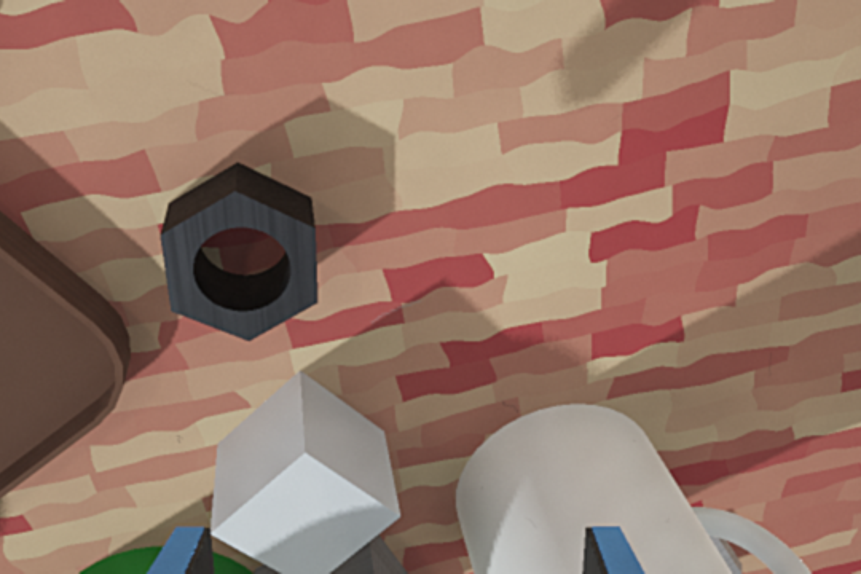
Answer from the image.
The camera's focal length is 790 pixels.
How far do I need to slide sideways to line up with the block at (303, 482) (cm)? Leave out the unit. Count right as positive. -2.8
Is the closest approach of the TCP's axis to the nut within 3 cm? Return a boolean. false
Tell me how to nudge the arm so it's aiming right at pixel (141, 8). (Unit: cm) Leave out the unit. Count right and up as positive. [-6.2, +11.0]
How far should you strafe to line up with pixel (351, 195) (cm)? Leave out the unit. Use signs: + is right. -1.5
